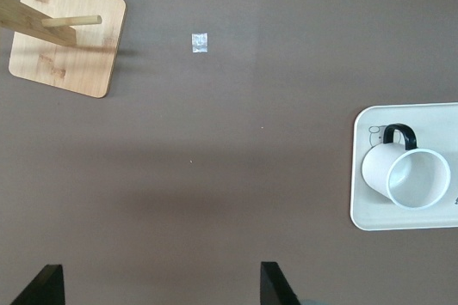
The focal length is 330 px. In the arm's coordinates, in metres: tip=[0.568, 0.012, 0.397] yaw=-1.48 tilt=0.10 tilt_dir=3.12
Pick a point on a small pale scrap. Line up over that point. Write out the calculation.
Small pale scrap: at (198, 38)
Where the gripper would land: (181, 135)
Gap right in the image ≈ 0.029 m
Gap up in the image ≈ 0.158 m
Image right, in the arm's axes = (cos(yaw), sin(yaw)) = (cos(-1.48), sin(-1.48)) = (0.091, -0.996)
Image up, in the arm's axes = (-sin(yaw), cos(yaw)) = (0.996, 0.091)
Move = gap right × image right + gap up × image up = 0.029 × (0.091, -0.996) + 0.158 × (0.996, 0.091) = (0.160, -0.015) m
Goal = tip + move = (0.568, 0.012) + (0.160, -0.015) = (0.728, -0.003) m
Length of the move = √(0.160² + (-0.015)²) = 0.161 m
Lined up before moving (within 0.02 m)? 0.161 ≥ 0.02, so no
